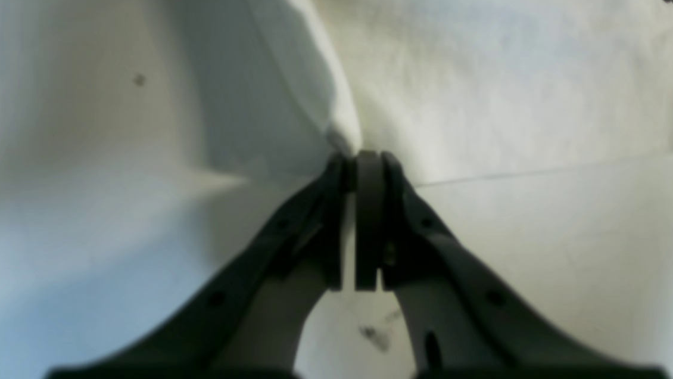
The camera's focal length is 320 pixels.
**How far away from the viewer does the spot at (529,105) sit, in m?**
Approx. 0.138m

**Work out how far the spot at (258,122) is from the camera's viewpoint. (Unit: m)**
Approx. 0.111m

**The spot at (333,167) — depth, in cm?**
Approx. 10.5cm

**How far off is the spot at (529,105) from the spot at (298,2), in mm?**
Approx. 105mm

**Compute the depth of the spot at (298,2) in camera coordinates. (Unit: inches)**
Approx. 4.3in

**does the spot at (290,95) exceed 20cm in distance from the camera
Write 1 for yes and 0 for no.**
0

